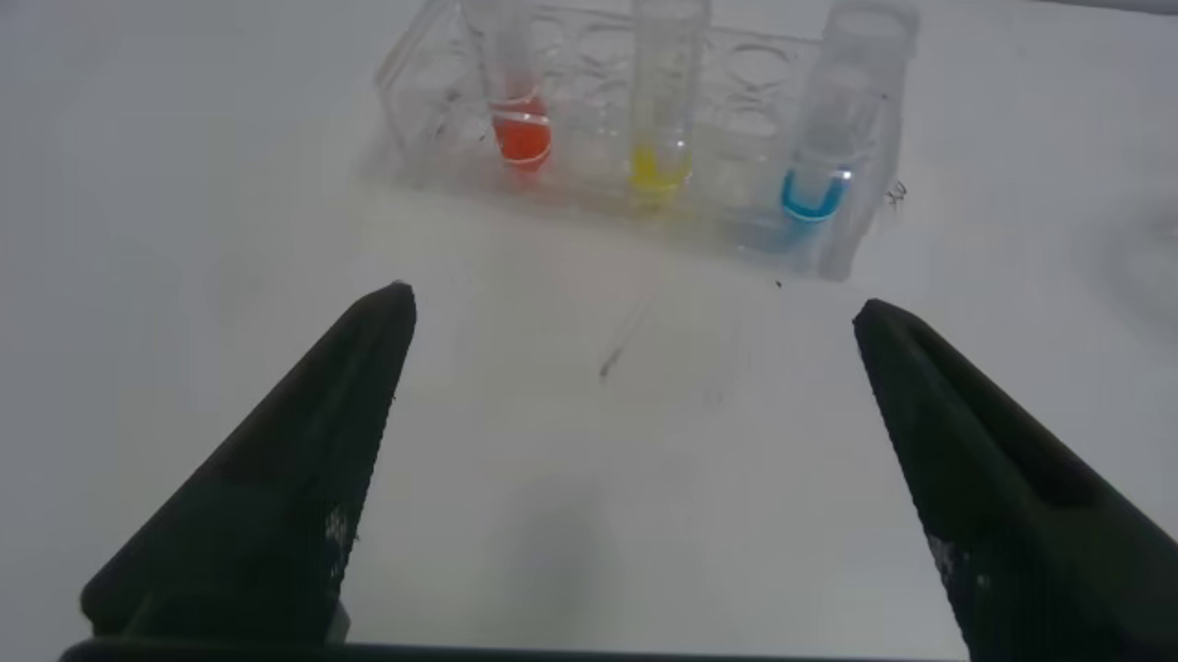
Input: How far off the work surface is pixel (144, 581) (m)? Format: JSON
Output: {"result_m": 0.192}
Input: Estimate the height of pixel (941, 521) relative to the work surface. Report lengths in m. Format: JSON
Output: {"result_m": 0.160}
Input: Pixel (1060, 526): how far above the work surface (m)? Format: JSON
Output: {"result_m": 0.180}
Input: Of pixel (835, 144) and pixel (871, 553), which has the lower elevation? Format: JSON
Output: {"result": "pixel (871, 553)"}
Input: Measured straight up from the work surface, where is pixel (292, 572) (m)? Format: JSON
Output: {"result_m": 0.181}
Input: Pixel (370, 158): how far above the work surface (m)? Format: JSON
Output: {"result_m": 0.000}
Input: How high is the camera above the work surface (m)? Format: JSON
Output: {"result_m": 0.258}
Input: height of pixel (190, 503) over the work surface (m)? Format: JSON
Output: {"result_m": 0.188}
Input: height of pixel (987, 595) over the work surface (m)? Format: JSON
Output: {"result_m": 0.166}
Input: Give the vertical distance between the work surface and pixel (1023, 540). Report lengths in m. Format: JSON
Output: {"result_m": 0.177}
